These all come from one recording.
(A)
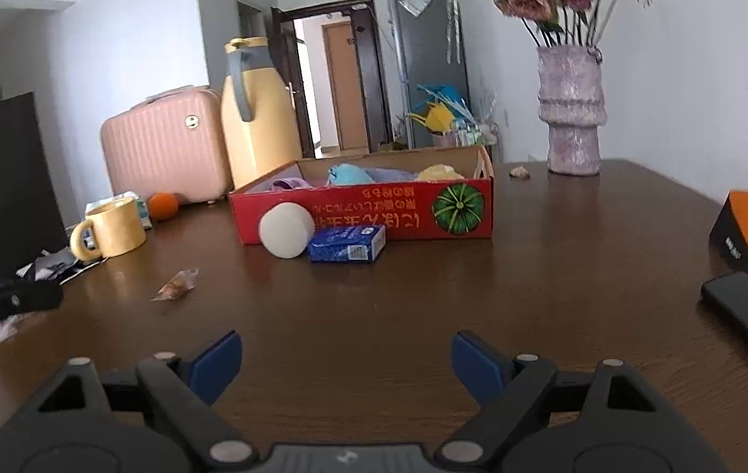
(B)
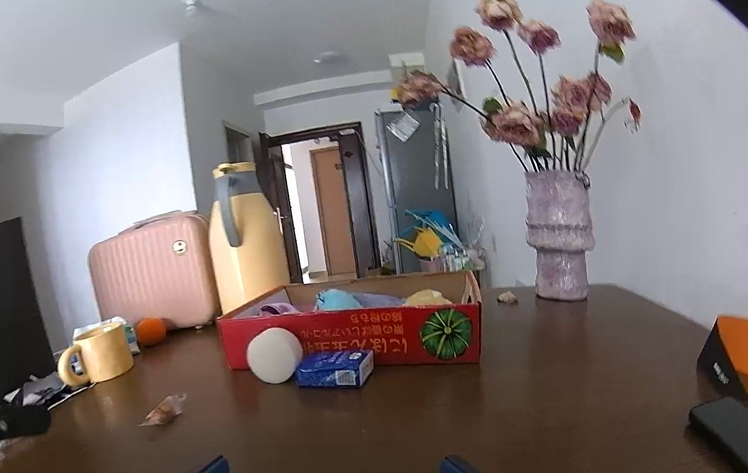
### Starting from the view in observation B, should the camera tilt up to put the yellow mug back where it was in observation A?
no

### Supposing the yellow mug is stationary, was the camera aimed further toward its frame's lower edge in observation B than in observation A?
no

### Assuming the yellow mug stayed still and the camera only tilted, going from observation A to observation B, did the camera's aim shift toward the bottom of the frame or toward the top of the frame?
toward the top of the frame

